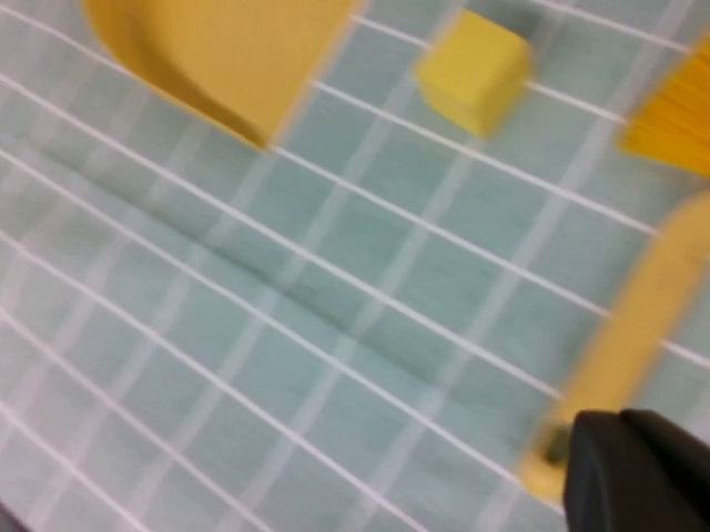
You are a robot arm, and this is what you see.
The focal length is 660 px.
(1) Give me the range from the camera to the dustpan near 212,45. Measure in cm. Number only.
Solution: 37.1
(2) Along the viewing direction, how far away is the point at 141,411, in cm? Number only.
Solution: 33.5
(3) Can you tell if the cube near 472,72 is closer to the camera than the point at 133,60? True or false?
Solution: True.
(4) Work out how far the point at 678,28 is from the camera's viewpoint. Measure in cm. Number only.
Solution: 29.3
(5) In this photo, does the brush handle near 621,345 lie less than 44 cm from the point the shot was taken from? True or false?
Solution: True.
